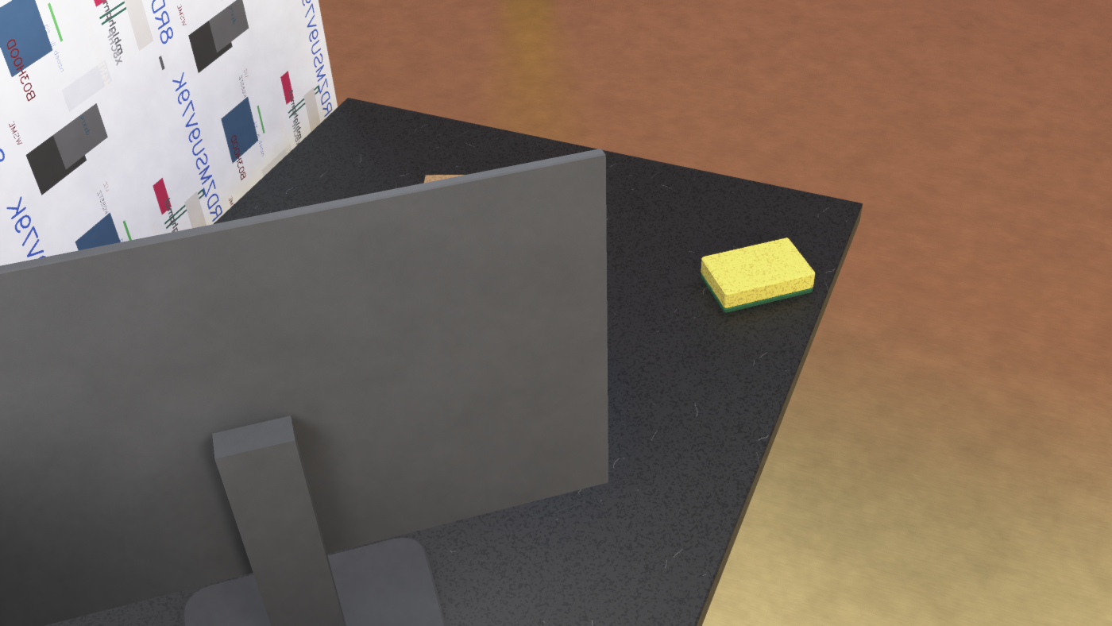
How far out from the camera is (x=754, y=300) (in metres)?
1.319

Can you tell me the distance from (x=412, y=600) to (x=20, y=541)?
0.336 metres

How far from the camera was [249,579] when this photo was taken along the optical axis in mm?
1052

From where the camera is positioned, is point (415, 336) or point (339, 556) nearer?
point (415, 336)

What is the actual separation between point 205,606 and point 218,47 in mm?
738

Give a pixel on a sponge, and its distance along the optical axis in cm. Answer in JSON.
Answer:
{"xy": [757, 275], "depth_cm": 132.2}

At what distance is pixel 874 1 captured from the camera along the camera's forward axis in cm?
326.1

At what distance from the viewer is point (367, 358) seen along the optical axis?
81.8 cm

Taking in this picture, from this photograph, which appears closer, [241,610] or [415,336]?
[415,336]

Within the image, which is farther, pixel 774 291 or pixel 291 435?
pixel 774 291

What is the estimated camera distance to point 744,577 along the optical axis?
1817mm

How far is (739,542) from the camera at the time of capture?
73.60 inches

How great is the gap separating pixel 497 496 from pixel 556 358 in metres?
0.149

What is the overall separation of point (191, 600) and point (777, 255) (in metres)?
0.732

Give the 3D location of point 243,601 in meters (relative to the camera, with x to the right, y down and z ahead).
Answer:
(-0.277, 0.256, 1.034)

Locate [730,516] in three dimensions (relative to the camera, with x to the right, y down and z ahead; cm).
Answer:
(16.5, 19.2, 110.0)

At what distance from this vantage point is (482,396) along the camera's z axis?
874 millimetres

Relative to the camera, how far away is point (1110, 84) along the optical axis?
288.5 cm
